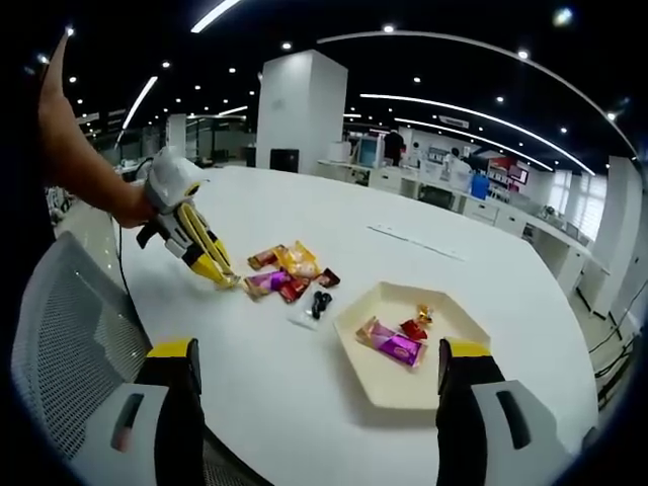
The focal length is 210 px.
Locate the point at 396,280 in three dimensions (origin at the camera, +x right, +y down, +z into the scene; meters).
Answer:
(0.141, 0.061, 0.373)

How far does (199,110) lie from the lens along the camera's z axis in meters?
4.765

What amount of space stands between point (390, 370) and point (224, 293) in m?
0.257

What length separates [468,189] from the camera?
1.944 meters

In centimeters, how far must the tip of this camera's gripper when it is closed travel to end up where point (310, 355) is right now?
11.9

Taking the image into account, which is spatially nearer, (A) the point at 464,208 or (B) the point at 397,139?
(A) the point at 464,208

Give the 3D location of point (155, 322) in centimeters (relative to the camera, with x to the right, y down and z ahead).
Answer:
(-23.0, 10.4, 22.1)

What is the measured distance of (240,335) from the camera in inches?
9.34

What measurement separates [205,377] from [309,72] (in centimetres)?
336.1

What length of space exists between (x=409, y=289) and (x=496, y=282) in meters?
0.299

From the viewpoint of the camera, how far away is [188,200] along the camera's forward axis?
0.274m

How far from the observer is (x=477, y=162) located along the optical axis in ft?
13.446

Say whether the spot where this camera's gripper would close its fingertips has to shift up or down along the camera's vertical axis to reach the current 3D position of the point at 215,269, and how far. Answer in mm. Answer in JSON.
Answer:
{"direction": "up", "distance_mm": 24}

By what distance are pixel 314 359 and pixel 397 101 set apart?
616.0 cm

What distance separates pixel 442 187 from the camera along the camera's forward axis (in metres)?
1.987

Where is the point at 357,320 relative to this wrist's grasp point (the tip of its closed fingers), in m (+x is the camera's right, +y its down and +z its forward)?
(0.039, 0.039, 0.137)

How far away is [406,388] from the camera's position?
0.587 ft

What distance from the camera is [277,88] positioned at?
260.9 centimetres

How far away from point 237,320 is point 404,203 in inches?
36.66

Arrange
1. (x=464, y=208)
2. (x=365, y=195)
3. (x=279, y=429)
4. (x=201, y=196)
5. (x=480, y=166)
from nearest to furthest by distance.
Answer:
(x=279, y=429) < (x=201, y=196) < (x=365, y=195) < (x=464, y=208) < (x=480, y=166)

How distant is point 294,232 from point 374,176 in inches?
84.33

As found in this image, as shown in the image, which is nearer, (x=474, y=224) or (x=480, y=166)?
(x=474, y=224)

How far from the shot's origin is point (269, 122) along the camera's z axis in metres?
2.886

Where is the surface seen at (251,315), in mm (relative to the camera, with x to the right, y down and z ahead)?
(-93, 92, 271)

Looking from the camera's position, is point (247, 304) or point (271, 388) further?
point (247, 304)

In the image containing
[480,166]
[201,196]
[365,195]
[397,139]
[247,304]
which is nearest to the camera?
[247,304]

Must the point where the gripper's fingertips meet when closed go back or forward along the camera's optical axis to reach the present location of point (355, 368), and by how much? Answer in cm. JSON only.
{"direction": "forward", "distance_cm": 5.5}
